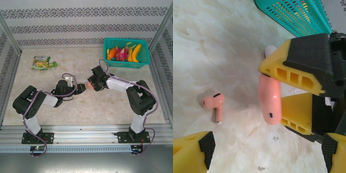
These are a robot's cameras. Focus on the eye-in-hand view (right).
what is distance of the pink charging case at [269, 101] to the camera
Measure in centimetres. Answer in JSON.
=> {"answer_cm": 12.8}
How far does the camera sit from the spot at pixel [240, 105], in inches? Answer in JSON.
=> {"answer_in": 7.4}
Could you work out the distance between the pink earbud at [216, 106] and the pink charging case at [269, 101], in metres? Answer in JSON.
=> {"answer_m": 0.058}
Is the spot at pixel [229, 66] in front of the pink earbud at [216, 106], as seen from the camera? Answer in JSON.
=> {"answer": false}
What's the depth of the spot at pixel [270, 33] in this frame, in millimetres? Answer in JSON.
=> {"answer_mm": 337}
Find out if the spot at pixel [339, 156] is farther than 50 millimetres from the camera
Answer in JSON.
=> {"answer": true}
